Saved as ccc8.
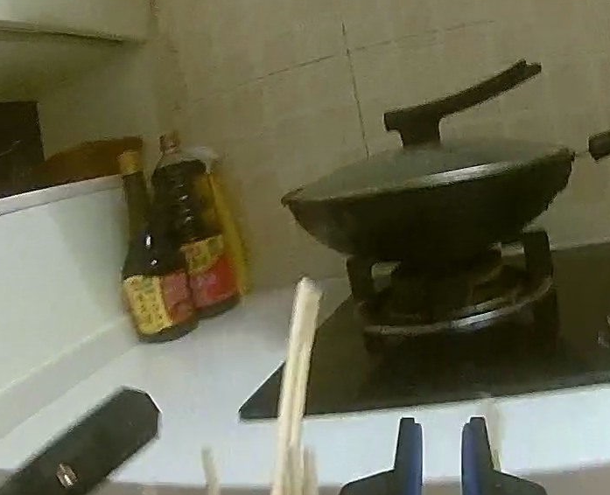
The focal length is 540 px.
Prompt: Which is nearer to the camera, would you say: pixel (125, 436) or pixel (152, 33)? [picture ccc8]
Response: That would be pixel (125, 436).

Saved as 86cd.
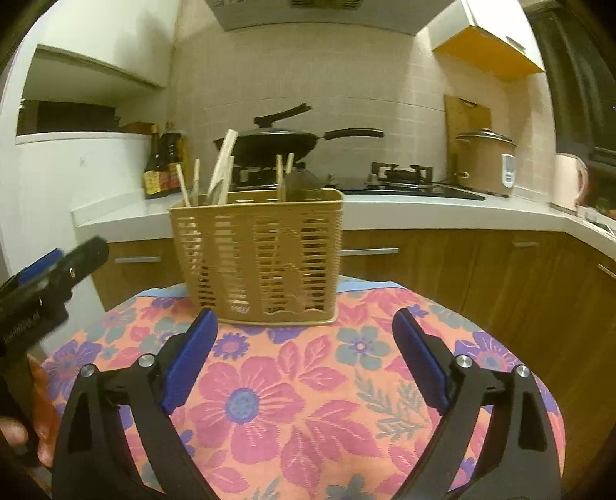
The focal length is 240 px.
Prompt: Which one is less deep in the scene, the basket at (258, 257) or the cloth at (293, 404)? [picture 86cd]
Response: The nearer one is the cloth.

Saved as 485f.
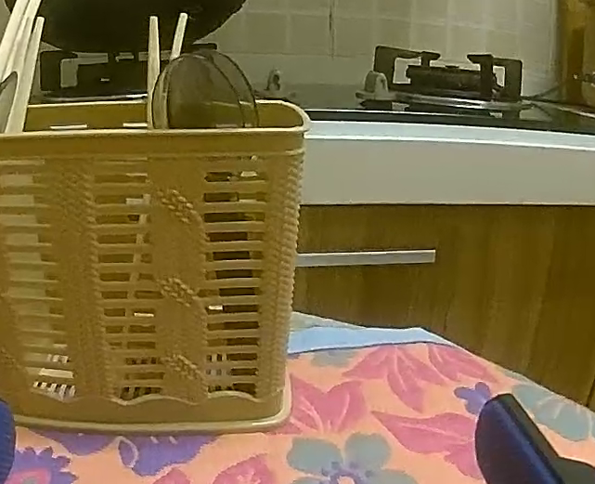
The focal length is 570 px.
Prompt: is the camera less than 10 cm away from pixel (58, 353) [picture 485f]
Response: nope

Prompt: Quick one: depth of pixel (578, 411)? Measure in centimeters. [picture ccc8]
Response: That's 28.4 cm.

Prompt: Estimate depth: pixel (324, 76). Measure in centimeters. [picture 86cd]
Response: 78.8 cm.

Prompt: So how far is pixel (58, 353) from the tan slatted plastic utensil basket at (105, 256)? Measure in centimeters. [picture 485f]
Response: I get 5.6 cm.

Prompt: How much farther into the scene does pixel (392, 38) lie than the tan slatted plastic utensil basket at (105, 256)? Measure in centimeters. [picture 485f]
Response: About 74.5 cm.

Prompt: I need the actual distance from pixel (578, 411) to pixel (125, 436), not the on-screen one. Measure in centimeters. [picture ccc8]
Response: 26.2 cm

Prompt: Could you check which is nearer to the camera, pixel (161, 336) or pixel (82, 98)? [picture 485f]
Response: That's pixel (161, 336).

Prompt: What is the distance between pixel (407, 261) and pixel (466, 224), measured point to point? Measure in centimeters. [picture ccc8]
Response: I get 8.3 cm.

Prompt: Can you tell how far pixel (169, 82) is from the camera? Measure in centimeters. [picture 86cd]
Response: Depth: 73.1 cm.

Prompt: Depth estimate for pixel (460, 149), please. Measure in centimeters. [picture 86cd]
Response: Estimated at 73.0 cm.

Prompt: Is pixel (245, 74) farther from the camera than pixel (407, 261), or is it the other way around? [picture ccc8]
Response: pixel (245, 74)

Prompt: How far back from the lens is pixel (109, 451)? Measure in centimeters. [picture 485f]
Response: About 24.1 cm.

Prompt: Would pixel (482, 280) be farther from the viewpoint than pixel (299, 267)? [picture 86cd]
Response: yep

